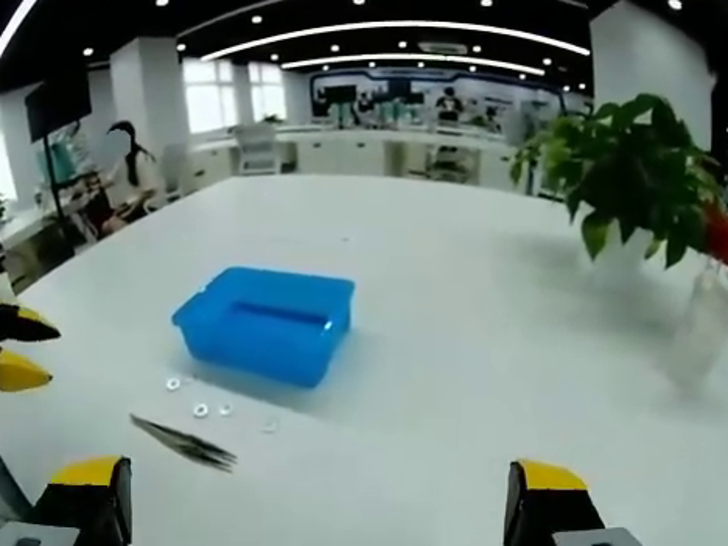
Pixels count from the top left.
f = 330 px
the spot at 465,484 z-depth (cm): 20.2
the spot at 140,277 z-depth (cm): 48.7
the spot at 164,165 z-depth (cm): 205.5
